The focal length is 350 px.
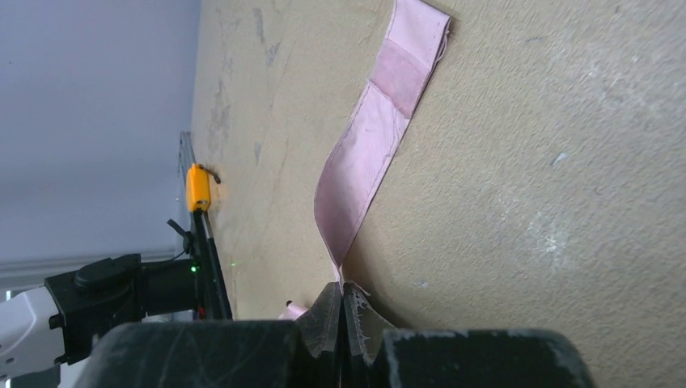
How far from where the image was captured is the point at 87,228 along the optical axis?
0.644 metres

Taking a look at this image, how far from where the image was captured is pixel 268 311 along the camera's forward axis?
0.251 meters

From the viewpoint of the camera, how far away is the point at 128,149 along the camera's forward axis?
1.928ft

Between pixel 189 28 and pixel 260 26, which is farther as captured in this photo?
pixel 189 28

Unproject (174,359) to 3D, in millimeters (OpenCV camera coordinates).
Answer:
(-16, 14, 31)

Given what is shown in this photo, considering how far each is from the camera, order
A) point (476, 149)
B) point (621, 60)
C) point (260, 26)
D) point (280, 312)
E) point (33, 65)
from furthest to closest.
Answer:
1. point (33, 65)
2. point (260, 26)
3. point (280, 312)
4. point (476, 149)
5. point (621, 60)

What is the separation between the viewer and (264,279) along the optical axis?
260 millimetres

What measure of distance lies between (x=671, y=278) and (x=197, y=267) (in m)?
0.439

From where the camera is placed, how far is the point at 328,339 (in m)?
0.080

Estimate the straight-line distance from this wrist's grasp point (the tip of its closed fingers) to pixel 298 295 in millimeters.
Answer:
69

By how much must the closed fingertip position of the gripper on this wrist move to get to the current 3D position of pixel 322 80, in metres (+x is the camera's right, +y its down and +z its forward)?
(-0.011, -0.095, 0.029)

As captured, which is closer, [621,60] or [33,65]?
[621,60]

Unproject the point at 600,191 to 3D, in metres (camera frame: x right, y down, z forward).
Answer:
(0.051, -0.001, 0.071)

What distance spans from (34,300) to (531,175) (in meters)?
0.425

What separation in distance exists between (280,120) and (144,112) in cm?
45.1

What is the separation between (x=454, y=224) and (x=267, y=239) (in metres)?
0.173

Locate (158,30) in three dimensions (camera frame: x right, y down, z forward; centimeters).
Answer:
(-27.3, -24.1, 49.6)

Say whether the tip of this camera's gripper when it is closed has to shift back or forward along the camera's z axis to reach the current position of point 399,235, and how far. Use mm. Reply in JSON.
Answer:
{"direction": "back", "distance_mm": 20}

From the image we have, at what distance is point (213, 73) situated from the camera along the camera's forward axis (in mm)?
415

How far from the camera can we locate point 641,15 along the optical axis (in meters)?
0.065

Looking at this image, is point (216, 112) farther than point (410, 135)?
Yes

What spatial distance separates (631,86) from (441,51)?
2.12 inches

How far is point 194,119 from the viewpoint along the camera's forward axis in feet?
1.805

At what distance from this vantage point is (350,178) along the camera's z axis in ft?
0.490

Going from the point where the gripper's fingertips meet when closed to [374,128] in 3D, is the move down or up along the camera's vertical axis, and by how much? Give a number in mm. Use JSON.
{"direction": "up", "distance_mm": 63}

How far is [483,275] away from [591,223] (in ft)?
0.103

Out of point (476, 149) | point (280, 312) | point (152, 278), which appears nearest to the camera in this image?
point (476, 149)
